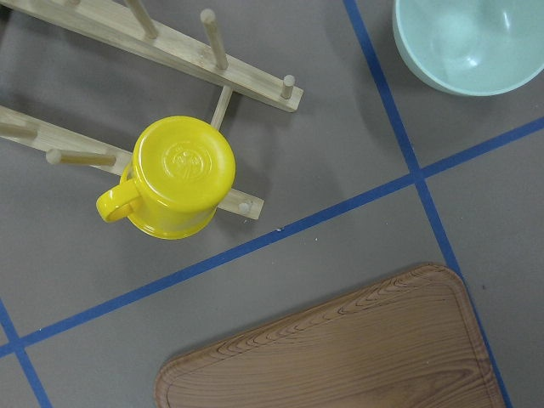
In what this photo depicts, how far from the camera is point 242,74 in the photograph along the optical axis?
0.32 m

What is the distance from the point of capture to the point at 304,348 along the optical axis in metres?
0.36

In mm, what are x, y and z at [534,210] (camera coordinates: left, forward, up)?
(-245, 367, -4)

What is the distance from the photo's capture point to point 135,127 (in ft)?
1.16

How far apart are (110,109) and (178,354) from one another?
232 millimetres

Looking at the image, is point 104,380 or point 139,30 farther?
point 104,380

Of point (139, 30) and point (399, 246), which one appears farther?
point (399, 246)

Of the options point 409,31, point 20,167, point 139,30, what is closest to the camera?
point 139,30

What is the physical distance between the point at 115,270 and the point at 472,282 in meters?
0.33

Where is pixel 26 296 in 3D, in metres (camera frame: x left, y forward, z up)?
(0.225, 0.362, -0.083)

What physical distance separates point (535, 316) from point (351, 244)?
0.624 ft

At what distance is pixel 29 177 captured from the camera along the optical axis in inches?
13.95

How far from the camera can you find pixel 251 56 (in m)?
0.35

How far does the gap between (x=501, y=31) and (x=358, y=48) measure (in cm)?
12.1

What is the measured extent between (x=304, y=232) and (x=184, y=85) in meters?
0.17

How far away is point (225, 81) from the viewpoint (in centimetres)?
32.7

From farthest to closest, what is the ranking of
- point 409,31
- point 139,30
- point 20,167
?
point 20,167
point 409,31
point 139,30

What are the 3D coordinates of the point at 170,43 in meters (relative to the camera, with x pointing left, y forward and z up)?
(0.078, 0.303, 0.125)

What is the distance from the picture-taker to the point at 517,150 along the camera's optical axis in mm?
363

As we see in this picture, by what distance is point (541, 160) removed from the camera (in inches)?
14.34

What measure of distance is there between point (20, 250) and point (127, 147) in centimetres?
13.6

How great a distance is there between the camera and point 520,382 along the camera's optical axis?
37.7cm
